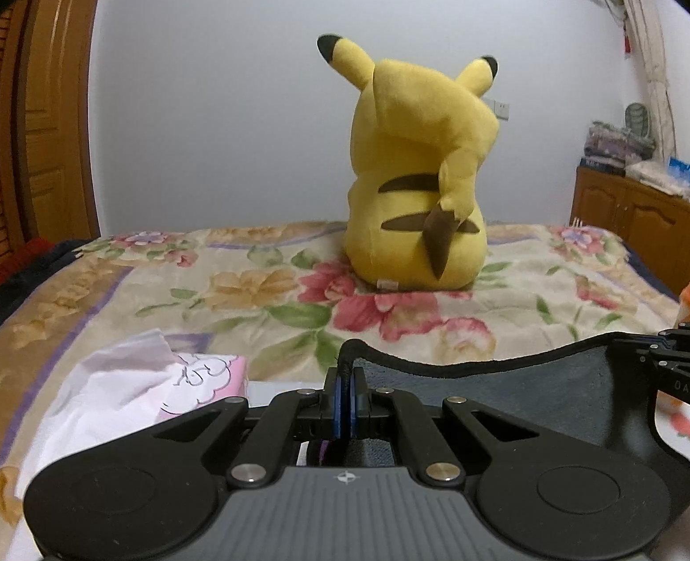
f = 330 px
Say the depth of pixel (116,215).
136.0 cm
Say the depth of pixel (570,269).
59.7 cm
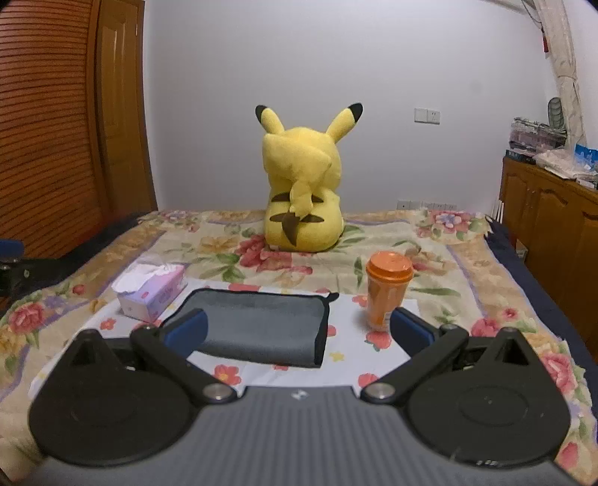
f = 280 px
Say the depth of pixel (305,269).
72.5 cm
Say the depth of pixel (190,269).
74.2 cm
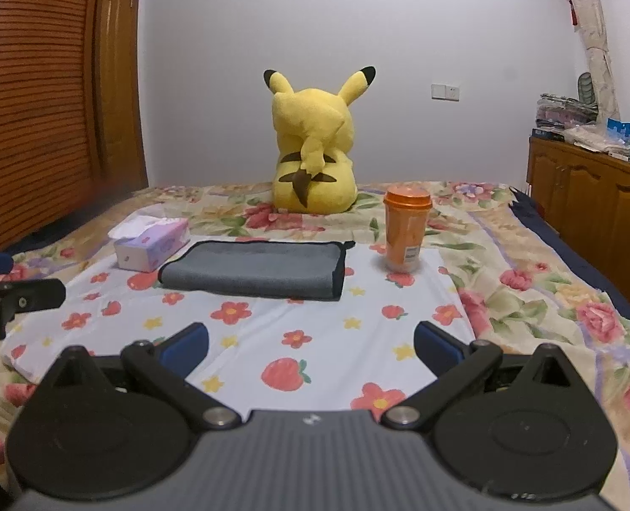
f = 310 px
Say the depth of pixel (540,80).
131.5 cm
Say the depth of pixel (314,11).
139.3 cm
